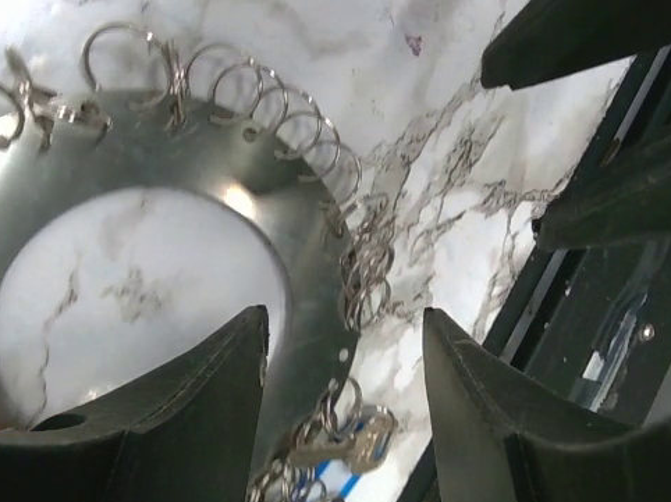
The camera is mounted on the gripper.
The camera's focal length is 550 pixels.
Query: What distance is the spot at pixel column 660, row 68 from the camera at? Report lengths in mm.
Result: approx. 280 millimetres
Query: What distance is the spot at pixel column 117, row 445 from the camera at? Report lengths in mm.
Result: approx. 62 millimetres
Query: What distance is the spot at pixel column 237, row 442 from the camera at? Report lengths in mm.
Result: approx. 114 millimetres
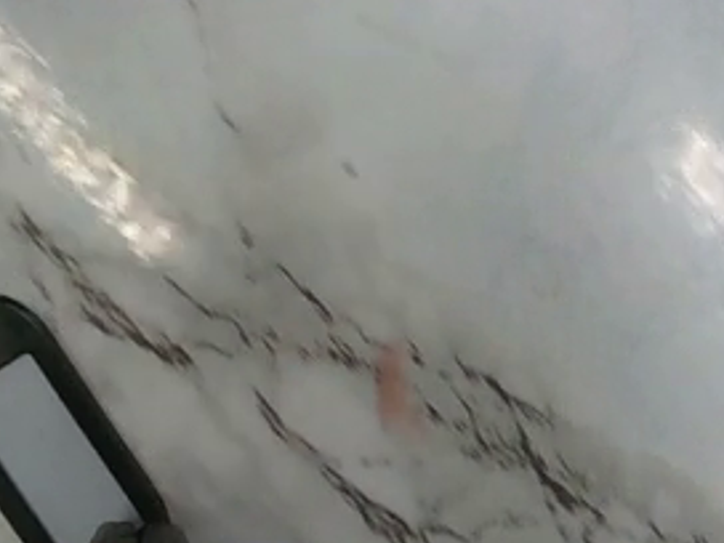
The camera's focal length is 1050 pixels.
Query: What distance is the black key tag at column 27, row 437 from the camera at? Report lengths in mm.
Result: approx. 143 millimetres
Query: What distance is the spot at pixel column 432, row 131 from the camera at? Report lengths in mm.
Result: approx. 134 millimetres
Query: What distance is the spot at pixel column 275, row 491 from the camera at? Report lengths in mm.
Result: approx. 143 millimetres
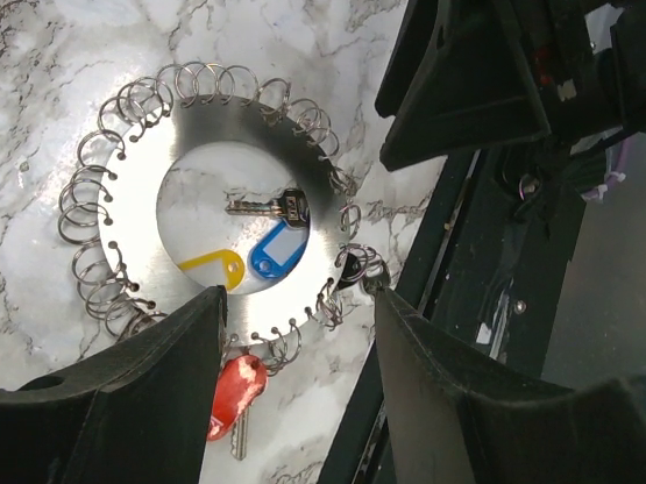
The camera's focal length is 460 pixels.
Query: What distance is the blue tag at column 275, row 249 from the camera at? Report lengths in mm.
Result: approx. 263 millimetres
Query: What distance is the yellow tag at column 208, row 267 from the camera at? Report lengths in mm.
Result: approx. 245 millimetres
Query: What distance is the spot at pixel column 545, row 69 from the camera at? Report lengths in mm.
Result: approx. 190 millimetres
